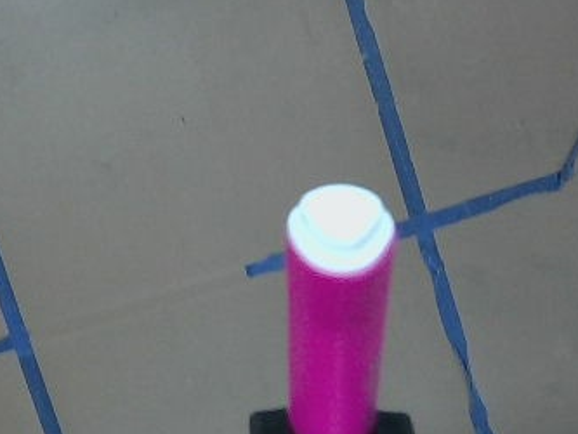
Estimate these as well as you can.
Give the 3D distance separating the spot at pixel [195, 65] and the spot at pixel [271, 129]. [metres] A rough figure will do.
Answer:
It comes to 0.05 meters.
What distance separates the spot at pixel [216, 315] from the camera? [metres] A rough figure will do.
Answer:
About 0.46 meters from the camera.
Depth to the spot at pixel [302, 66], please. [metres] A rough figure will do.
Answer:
The spot at pixel [302, 66] sits about 0.43 meters away.
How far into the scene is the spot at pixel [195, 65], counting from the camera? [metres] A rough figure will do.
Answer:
Somewhere near 0.44 meters.
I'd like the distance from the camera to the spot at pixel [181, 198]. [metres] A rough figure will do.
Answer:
It's 0.45 meters away.
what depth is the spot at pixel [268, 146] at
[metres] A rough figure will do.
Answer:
It's about 0.44 meters away.
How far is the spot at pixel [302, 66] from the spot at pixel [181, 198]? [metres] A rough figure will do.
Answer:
Straight line: 0.10 meters.
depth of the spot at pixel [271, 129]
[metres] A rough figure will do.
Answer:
The spot at pixel [271, 129] sits about 0.44 meters away.
